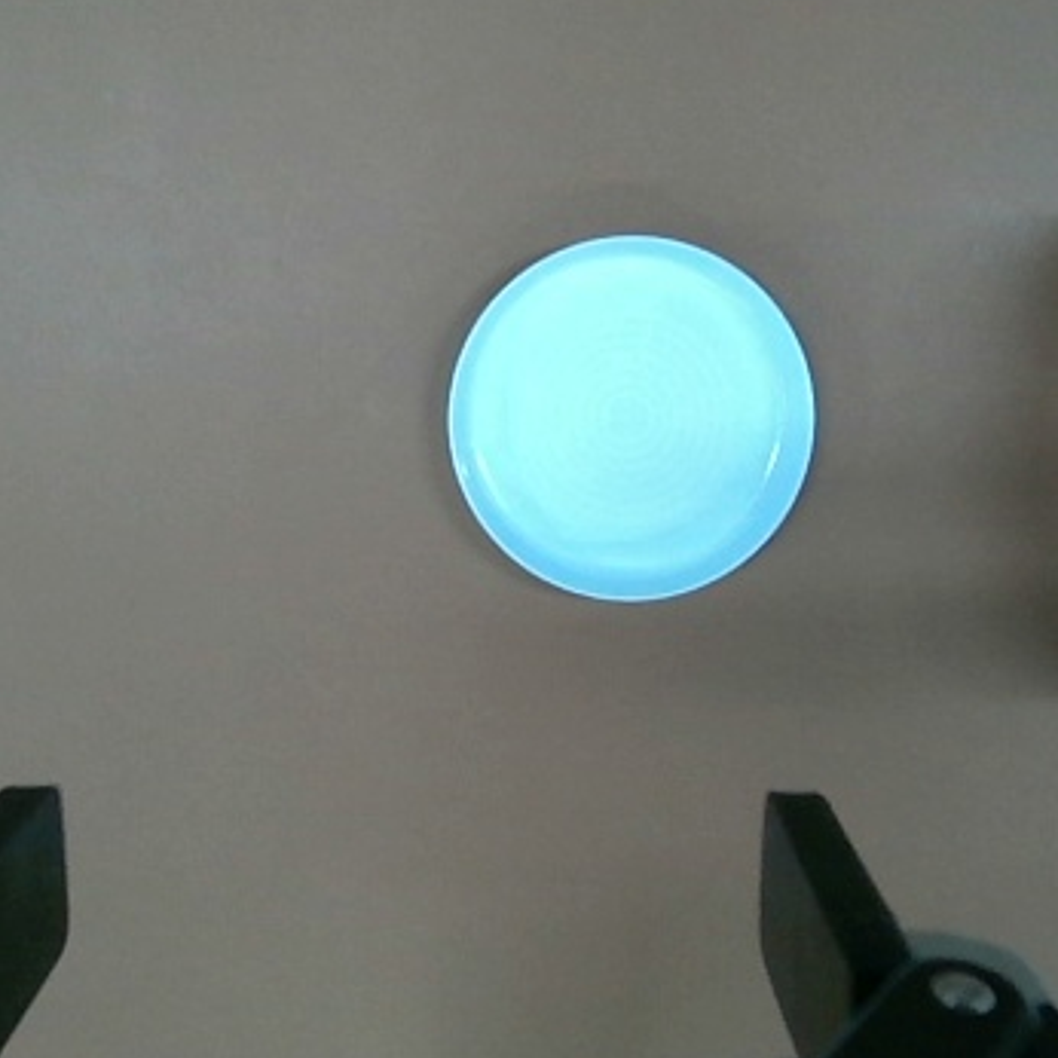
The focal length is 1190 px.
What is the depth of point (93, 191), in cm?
61.1
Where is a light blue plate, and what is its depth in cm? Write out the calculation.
Position in the image: (631, 389)
Endpoints: (632, 236), (632, 600)
Size in the image = 600 - 236 = 364 px
Physical size ≈ 18.6 cm
Distance = focal length · physical size / size in the image = 1190 · 18.6 / 364 = 60.8 cm
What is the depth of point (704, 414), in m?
0.615
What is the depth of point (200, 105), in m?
0.609
